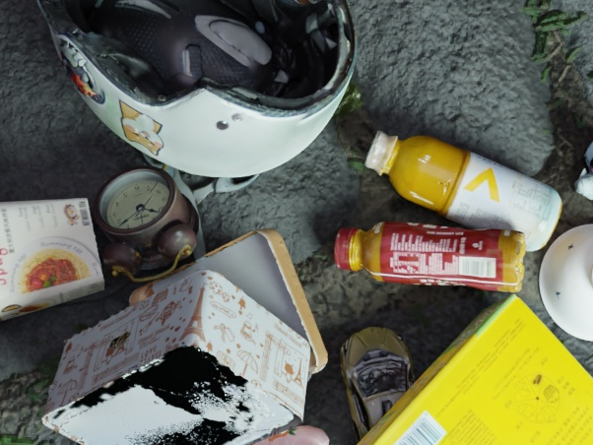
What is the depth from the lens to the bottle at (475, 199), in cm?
86.5
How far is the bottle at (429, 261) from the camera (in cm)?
84.2
